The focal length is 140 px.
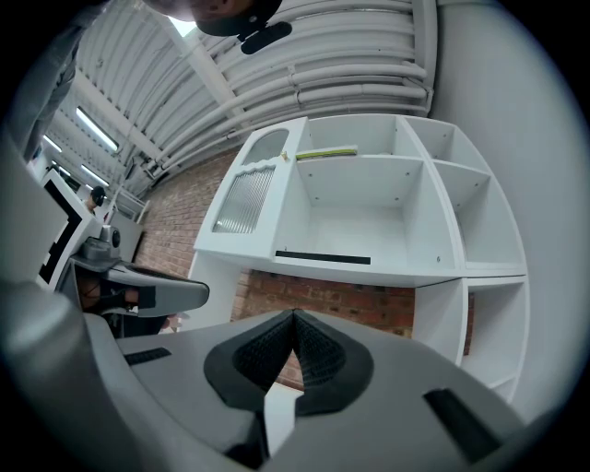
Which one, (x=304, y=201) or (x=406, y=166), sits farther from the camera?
(x=304, y=201)

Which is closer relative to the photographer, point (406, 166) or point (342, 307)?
point (406, 166)

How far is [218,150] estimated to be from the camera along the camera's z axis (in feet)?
4.822

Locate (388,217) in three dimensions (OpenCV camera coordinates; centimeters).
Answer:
(37.9, -8.5, 50.3)

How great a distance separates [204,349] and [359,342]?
7.4 cm

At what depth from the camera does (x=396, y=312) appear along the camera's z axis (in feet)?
1.396

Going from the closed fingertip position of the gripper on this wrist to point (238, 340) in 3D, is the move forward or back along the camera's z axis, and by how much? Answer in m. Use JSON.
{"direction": "back", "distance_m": 0.048}

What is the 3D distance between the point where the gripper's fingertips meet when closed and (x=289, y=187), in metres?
0.335

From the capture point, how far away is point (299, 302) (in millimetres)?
558

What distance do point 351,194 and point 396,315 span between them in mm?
500

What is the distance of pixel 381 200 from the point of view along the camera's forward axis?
19.57 inches

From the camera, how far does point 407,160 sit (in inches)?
12.38

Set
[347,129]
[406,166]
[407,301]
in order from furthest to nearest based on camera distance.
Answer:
[347,129] → [407,301] → [406,166]

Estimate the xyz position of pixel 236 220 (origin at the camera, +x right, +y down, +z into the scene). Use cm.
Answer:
(-17.3, -5.1, 39.0)

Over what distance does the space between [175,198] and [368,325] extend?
7.309 feet

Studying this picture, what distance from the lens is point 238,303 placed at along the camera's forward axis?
64.0 cm

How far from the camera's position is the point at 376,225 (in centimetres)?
50.9

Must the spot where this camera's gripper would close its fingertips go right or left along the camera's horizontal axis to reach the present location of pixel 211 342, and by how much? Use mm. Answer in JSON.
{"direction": "left", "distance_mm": 33}

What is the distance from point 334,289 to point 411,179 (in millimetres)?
495

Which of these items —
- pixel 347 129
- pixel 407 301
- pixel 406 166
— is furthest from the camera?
pixel 347 129

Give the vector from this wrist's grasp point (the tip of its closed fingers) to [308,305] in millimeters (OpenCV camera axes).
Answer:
(61, 226, 435)

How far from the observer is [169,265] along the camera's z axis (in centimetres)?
96.5

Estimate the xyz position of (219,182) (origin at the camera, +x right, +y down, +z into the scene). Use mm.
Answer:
(-692, -506, 1142)

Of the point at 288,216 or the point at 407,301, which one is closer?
the point at 288,216

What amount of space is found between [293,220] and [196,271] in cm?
36.4

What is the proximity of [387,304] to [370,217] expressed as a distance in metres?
0.354

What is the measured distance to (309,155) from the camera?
40.0 centimetres
